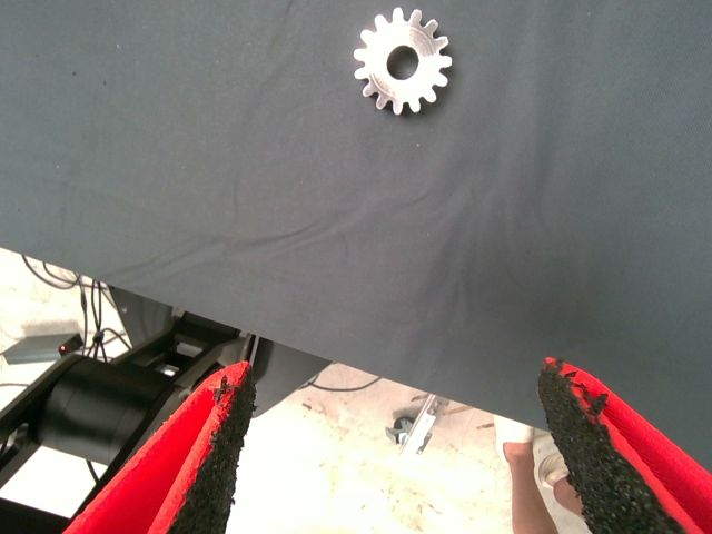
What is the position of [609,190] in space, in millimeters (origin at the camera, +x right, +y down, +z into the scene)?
(153, -44, 263)

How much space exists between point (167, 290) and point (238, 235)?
0.073 metres

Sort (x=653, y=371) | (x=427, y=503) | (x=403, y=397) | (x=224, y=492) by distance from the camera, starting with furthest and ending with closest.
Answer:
(x=427, y=503), (x=403, y=397), (x=653, y=371), (x=224, y=492)

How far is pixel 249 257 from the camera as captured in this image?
296 mm

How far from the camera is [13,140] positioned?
0.278m

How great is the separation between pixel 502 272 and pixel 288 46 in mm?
194

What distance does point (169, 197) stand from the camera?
28.4 cm

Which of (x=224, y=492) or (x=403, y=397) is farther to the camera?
(x=403, y=397)

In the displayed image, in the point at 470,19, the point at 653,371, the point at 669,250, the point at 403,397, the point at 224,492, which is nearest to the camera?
the point at 224,492

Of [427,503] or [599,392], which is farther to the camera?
[427,503]

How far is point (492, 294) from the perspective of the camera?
0.291 metres

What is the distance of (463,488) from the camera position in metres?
1.561

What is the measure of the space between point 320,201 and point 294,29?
10.2 centimetres

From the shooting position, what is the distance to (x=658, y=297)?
0.283 m

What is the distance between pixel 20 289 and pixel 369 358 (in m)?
1.612

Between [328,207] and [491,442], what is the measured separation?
1463mm

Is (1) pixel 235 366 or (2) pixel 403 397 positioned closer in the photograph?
(1) pixel 235 366

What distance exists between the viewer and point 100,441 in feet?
1.738

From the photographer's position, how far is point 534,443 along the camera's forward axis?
1425 mm

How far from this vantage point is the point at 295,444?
155.1 cm

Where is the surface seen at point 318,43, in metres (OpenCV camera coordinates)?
(-0.026, -0.126, 0.246)

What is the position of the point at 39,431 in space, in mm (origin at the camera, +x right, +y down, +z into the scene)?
(-403, 212, 526)

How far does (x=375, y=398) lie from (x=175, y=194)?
51.31 inches
